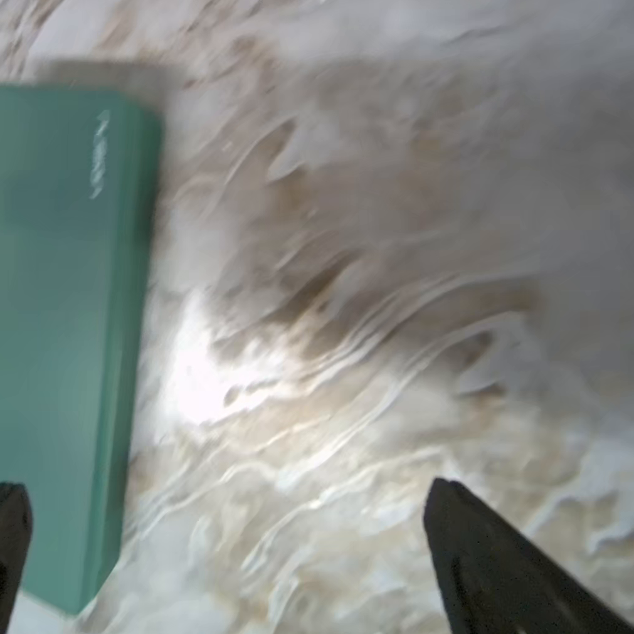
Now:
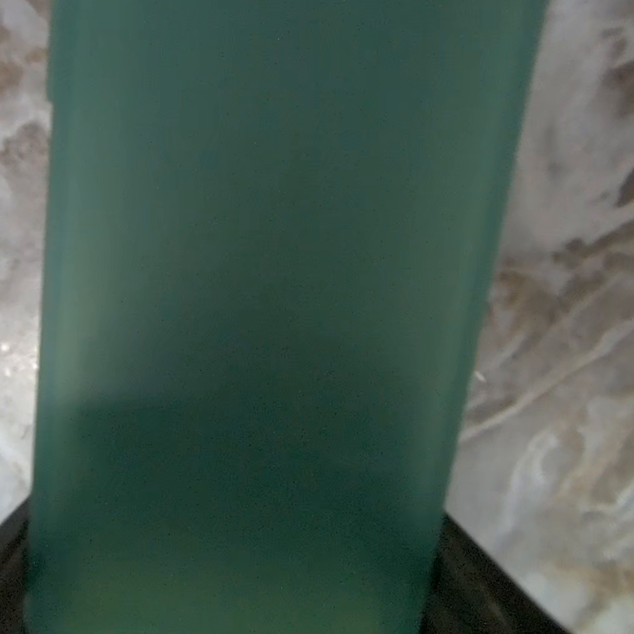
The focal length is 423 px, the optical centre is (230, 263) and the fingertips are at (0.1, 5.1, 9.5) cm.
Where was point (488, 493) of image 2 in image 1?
[179, 545]
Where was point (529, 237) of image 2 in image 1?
[185, 416]
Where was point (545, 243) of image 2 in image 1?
[193, 420]
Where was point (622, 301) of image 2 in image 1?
[232, 454]
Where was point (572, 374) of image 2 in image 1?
[213, 488]
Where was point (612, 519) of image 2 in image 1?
[242, 573]
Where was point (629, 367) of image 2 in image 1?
[240, 490]
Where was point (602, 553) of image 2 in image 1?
[239, 592]
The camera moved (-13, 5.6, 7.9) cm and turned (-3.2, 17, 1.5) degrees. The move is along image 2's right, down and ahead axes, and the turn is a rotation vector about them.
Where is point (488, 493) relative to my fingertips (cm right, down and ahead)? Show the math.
Same point in image 1: (179, 545)
Lens distortion: small
Corrected for the turn = (179, 545) rotated by (3.2, -17, -1.5) degrees = (55, 536)
Shift in x = 55 - 488 = -433 px
Pixels from centre = 55 - 230 = -175 px
Depth = (focal length · move right - pixels from centre · move ahead) / shift = (423 · (-13) - (-175) · 7.9) / (-433) = (-5499 - (-1382.5)) / (-433) = -4116.5 / (-433) = 9.5 cm
Right of the camera ≈ 5.8 cm
Down from the camera ≈ 4.9 cm
From the fingertips = (right, down, depth) - fingertips = (5.8, 4.9, 9.5) - (0.1, 5.1, 9.5) = (5.7, -0.2, 0.0) cm
Is that point where the fingertips would close? no
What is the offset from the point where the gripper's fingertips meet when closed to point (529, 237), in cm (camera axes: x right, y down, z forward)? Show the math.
Same point in image 1: (185, 416)
Lens distortion: small
Corrected for the turn = (185, 416) rotated by (3.2, -17, -1.5) degrees = (56, 403)
Shift in x = 56 - 529 = -473 px
Pixels from centre = 56 - 230 = -174 px
Depth = (focal length · move right - pixels from centre · move ahead) / shift = (423 · (-13) - (-174) · 7.9) / (-473) = (-5499 - (-1374.6)) / (-473) = -4124.4 / (-473) = 8.7 cm
Right of the camera = (x - centre x) · depth / focal length = (529 - 230) · 8.7 / 423 = 6.1 cm
Down from the camera = (y - centre y) · depth / focal length = (237 - 263) · 8.7 / 423 = -0.5 cm
From the fingertips = (right, down, depth) - fingertips = (6.1, -0.5, 8.7) - (0.1, 5.1, 9.5) = (6.0, -5.6, -0.8) cm
Is that point where the fingertips would close? no
